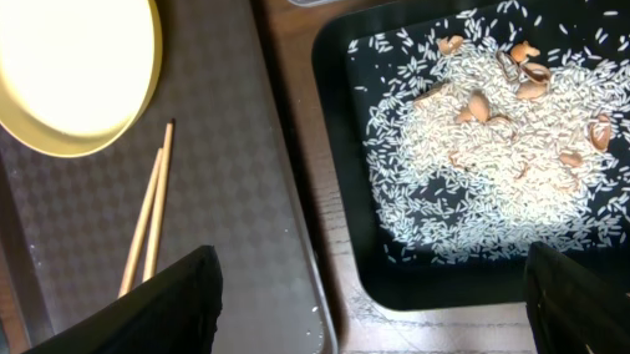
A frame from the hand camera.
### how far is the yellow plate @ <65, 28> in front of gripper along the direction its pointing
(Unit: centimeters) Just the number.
26.4

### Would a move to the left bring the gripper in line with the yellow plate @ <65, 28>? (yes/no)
yes

